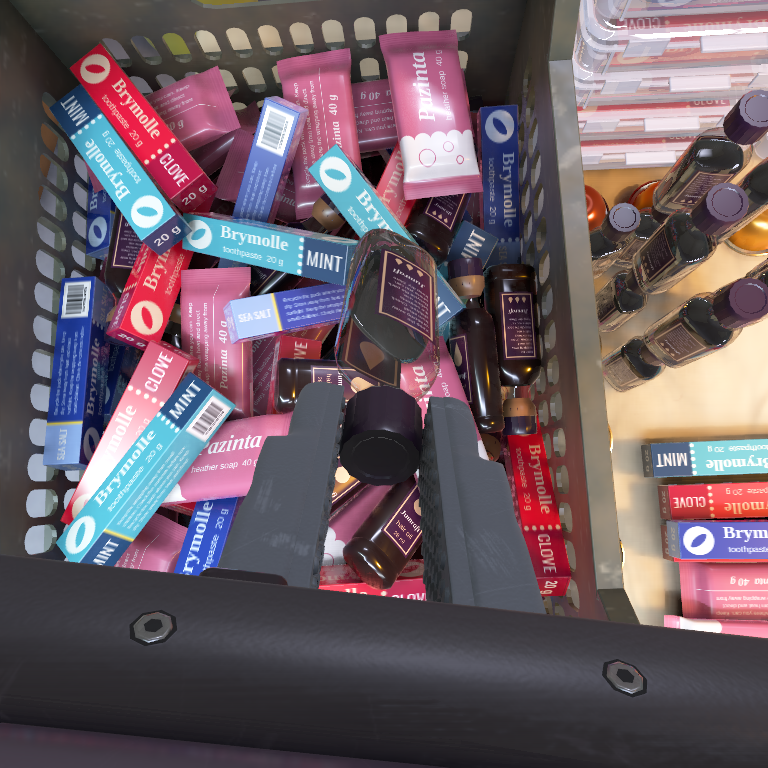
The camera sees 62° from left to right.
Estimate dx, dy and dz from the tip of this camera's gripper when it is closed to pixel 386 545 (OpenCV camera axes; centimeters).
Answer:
(0.2, 7.1, 15.8)

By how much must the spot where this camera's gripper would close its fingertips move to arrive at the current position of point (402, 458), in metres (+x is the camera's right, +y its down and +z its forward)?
(0.005, 0.007, -0.011)

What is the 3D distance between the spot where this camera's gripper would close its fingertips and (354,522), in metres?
0.205

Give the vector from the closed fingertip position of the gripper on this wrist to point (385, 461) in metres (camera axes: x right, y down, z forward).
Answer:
(0.001, 0.008, -0.010)

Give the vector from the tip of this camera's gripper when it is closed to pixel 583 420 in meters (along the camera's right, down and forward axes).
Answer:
(0.089, 0.006, 0.120)

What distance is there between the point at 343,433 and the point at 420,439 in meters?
0.018

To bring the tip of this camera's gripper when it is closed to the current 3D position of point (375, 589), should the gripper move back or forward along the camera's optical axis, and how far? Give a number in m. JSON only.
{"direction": "forward", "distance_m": 0.170}

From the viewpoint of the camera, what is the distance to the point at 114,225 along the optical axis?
1.284 ft

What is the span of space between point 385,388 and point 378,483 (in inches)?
0.93

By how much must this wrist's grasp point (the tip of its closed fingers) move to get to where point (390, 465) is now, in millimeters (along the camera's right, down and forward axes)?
(2, 9, -9)

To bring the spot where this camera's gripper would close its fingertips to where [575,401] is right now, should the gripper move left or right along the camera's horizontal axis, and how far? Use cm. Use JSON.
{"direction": "right", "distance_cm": 9.0}

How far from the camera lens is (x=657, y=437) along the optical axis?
476 mm

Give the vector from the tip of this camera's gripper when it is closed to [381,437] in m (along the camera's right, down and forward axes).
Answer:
(0.000, 0.002, -0.015)

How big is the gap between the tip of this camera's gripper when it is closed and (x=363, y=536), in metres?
0.171

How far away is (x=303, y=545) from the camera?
0.102 metres

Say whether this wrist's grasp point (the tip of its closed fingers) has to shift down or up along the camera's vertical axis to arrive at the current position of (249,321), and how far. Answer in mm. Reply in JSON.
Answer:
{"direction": "up", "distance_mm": 43}

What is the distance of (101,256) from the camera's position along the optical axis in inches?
16.34

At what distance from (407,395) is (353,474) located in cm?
2.4

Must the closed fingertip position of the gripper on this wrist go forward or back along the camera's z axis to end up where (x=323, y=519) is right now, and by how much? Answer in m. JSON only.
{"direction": "back", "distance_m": 0.049}

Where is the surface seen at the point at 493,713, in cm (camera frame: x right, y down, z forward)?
(1.1, 3.2, 6.3)
